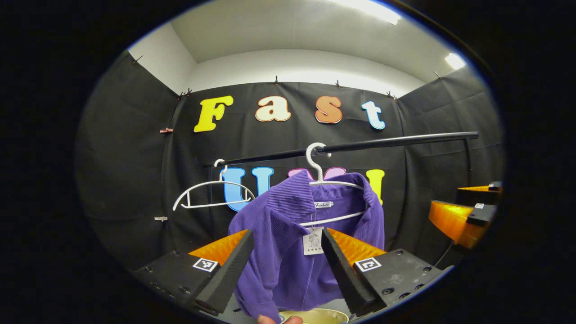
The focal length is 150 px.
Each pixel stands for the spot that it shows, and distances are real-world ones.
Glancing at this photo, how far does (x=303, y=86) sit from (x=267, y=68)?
689 millimetres

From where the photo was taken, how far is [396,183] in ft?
2.660

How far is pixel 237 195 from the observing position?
792mm

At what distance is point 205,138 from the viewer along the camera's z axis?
0.847 m

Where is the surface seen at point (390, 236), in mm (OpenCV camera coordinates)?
(786, 636, 765)

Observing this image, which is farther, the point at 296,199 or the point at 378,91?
the point at 378,91

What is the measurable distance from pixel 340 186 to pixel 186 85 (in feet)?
6.488

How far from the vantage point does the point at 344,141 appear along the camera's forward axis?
877 millimetres

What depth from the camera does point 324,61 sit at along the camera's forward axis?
128.3 centimetres

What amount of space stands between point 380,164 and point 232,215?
3.312ft

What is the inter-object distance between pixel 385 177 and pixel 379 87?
46.97 inches

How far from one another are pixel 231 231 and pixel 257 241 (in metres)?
0.055

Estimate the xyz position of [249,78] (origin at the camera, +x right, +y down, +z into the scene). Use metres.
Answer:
(-0.364, -0.917, 1.106)

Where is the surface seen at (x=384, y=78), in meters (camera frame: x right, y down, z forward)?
(1.211, -1.215, 1.197)

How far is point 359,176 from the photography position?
309 mm

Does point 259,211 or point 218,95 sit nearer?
point 259,211

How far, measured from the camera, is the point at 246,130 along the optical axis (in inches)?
34.41

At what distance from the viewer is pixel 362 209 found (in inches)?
11.84

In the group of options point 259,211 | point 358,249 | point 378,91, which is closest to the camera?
point 358,249

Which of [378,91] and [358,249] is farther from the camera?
[378,91]

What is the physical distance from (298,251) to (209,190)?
1.590ft

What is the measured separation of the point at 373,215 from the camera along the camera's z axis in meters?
0.282

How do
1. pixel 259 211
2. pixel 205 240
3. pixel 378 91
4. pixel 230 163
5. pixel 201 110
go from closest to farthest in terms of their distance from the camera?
pixel 259 211, pixel 230 163, pixel 205 240, pixel 201 110, pixel 378 91
